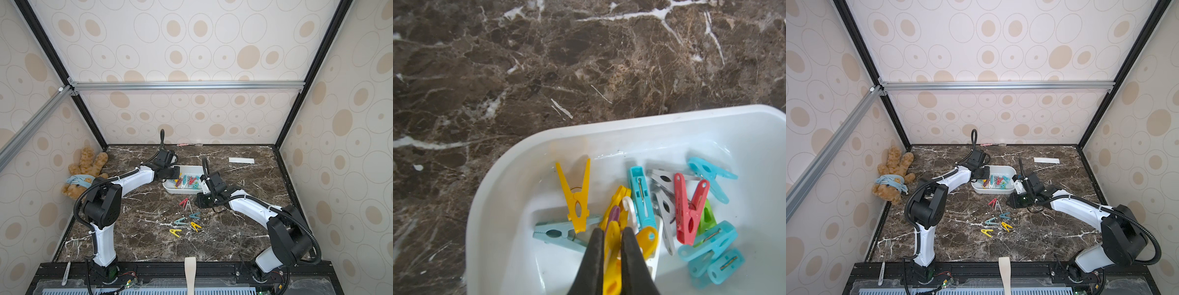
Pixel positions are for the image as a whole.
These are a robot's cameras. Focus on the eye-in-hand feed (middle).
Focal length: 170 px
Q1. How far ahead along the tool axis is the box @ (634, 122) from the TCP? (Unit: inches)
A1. approximately 1.5 in

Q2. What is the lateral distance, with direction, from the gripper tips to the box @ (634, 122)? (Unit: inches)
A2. right by 0.5 in

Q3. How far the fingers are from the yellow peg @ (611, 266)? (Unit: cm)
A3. approximately 1.3 cm

